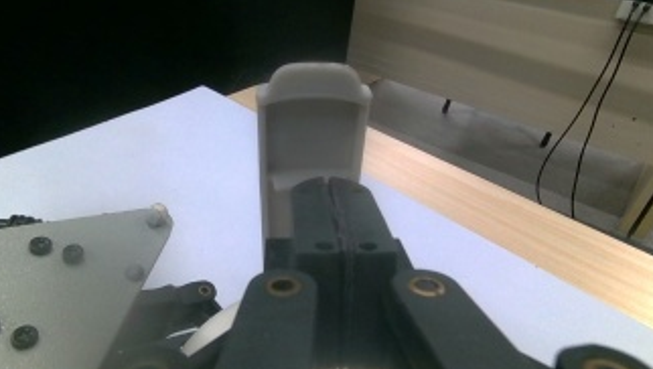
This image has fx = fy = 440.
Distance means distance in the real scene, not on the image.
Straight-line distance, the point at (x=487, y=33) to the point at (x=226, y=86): 80.3cm.
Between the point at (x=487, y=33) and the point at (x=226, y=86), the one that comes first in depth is the point at (x=226, y=86).
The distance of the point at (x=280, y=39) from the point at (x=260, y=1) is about 12.7cm.
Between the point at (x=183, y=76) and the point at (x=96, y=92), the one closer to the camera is the point at (x=96, y=92).
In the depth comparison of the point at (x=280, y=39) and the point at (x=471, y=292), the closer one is the point at (x=471, y=292).
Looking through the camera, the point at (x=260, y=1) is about 97.1cm away.
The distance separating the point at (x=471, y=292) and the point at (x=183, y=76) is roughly 75.5cm.
